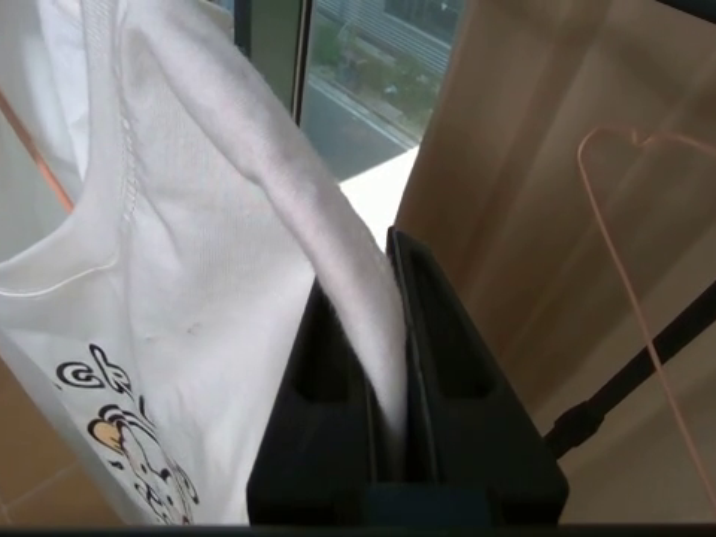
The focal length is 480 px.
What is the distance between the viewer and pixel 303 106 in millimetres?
1279

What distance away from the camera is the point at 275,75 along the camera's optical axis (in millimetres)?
1233

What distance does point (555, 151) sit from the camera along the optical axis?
59.9cm

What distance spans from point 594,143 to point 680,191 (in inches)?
4.15

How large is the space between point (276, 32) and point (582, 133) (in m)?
0.860

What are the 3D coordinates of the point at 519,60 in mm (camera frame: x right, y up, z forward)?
(204, 262, 614)

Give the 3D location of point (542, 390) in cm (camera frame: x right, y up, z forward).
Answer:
(31.2, -20.6, 83.0)

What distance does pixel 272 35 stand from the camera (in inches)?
46.09

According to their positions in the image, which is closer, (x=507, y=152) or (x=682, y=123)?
(x=682, y=123)

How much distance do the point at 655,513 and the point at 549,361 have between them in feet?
0.906

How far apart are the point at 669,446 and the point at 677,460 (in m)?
0.020

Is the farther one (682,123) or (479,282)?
(479,282)

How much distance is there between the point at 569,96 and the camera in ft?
1.848

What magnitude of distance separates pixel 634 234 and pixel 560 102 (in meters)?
0.187

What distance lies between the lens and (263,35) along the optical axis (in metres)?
1.154

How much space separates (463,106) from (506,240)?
0.199 meters

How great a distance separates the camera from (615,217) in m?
0.614

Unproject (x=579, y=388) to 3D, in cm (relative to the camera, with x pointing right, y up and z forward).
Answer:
(33.7, -18.2, 74.5)

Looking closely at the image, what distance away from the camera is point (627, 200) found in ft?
1.940

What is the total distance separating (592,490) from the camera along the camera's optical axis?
34.77 inches

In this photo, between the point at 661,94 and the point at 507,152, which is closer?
the point at 661,94
